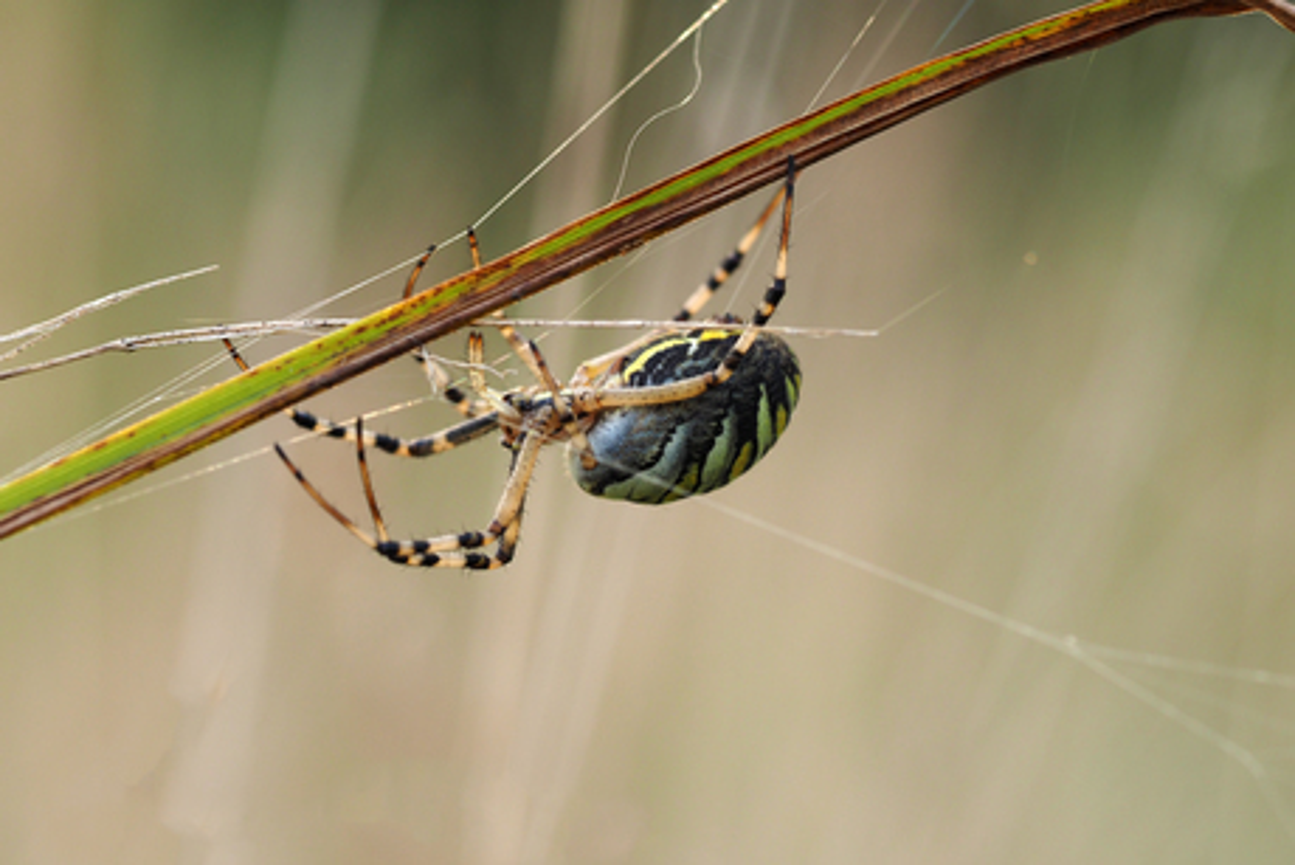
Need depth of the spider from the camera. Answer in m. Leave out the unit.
0.047
